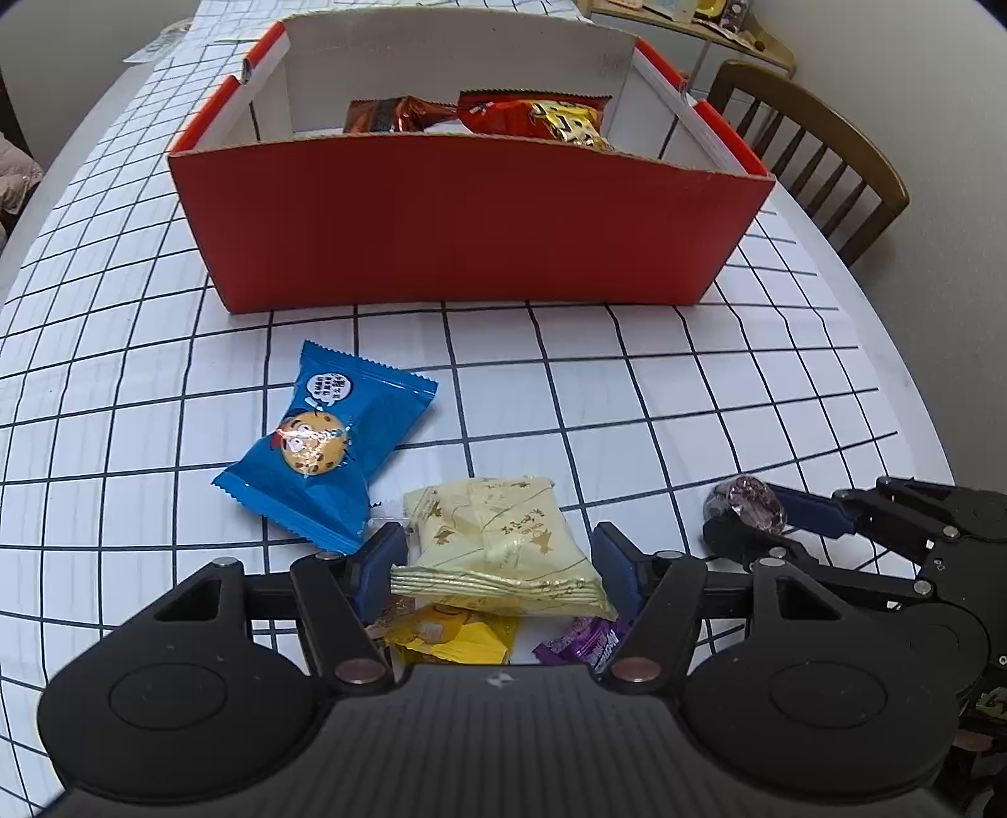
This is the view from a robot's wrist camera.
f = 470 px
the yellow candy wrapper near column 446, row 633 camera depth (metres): 0.143
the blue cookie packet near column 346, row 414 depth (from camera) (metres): 0.180
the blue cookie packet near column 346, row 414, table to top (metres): 0.035
